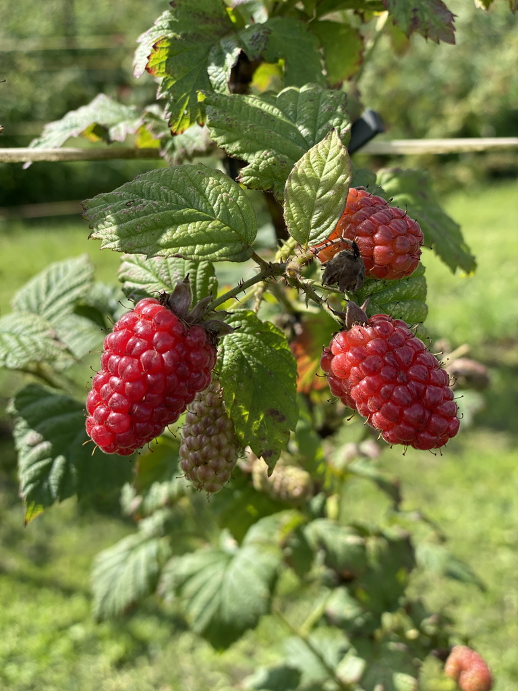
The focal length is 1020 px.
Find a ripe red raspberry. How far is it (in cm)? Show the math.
Position in the image: (148, 374)
Opposite edges: (103, 450), (187, 288)
Apparent span = √((187 - 103)² + (450 - 288)²) = 182 px
Real span ≈ 3.9 cm
Distance from the camera = focal length × real span / apparent span = 1020 × 3.9 / 182 = 21.9 cm
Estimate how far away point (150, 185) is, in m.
0.228
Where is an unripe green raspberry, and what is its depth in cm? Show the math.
Position in the image: (208, 441)
Opposite edges: (208, 491), (214, 380)
Apparent span = √((214 - 208)² + (491 - 380)²) = 111 px
Real span ≈ 2.6 cm
Distance from the camera = focal length × real span / apparent span = 1020 × 2.6 / 111 = 23.9 cm
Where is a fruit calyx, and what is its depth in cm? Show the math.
Position in the image: (195, 310)
Opposite edges: (164, 291), (230, 333)
Apparent span = √((230 - 164)² + (333 - 291)²) = 78 px
Real span ≈ 1.7 cm
Distance from the camera = focal length × real span / apparent span = 1020 × 1.7 / 78 = 22.2 cm
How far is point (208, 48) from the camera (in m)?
0.272
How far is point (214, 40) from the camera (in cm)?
27.5
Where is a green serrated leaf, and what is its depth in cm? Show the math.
Position in the image: (176, 216)
Opposite edges: (85, 212), (256, 220)
Apparent span = √((256 - 85)² + (220 - 212)²) = 171 px
Real span ≈ 3.8 cm
Distance from the camera = focal length × real span / apparent span = 1020 × 3.8 / 171 = 22.7 cm
